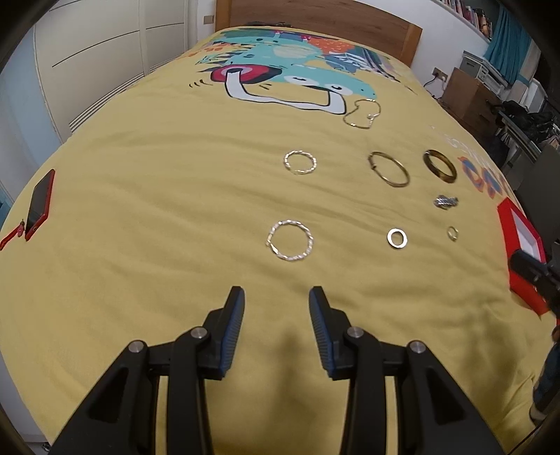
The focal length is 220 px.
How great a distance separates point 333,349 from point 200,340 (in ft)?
0.166

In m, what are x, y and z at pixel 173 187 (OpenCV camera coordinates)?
(-0.112, -0.053, 0.211)

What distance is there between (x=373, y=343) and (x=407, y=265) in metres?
0.152

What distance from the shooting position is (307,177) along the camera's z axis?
232 millimetres

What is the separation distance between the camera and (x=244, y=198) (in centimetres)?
20.9

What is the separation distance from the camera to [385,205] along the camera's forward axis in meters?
0.223

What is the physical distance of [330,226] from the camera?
0.202 metres

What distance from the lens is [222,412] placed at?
11.2 centimetres

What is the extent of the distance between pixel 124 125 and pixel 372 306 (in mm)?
478

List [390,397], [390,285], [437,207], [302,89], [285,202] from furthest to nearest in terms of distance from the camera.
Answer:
1. [302,89]
2. [437,207]
3. [285,202]
4. [390,285]
5. [390,397]

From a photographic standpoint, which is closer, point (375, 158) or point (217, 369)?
point (217, 369)

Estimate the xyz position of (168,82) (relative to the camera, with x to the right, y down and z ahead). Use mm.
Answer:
(-292, -415, 417)

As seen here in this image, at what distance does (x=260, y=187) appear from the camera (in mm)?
218

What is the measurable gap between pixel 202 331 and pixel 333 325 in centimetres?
5.4

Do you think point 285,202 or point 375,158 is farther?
point 375,158

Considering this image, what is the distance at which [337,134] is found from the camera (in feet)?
0.942

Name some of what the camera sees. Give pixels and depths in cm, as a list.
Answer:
- yellow bedspread (158,193): 20.6 cm

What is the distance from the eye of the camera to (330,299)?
167 mm
